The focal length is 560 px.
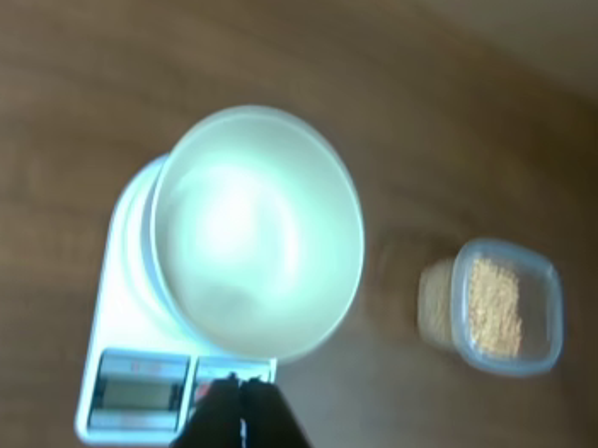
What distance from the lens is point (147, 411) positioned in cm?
38.5

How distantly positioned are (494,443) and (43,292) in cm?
50.3

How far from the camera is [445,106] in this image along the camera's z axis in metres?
0.66

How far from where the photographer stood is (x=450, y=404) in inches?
23.30

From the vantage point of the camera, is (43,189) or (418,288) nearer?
(43,189)

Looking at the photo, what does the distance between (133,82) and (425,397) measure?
0.41 meters

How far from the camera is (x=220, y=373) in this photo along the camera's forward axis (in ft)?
1.38

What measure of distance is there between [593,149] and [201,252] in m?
0.69

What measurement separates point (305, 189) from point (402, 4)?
1.083ft

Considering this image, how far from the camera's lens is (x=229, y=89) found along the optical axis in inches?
19.06

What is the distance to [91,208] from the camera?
398 mm

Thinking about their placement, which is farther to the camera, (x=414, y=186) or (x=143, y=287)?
(x=414, y=186)

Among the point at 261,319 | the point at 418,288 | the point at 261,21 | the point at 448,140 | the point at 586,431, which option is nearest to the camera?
the point at 261,319

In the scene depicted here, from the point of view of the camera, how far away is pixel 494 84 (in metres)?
0.72

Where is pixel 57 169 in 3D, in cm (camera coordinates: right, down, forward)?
(-17.6, -4.0, 38.7)

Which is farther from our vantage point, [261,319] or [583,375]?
[583,375]

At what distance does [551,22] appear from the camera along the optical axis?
0.68m

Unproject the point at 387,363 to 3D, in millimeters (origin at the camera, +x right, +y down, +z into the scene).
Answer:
(85, 135, 547)

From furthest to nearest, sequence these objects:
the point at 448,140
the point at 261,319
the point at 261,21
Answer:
the point at 448,140
the point at 261,21
the point at 261,319

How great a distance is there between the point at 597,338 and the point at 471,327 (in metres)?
0.35

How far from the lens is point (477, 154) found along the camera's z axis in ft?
2.23

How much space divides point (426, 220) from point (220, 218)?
277mm

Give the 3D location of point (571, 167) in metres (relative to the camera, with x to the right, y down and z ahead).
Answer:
(0.380, -0.079, 0.805)
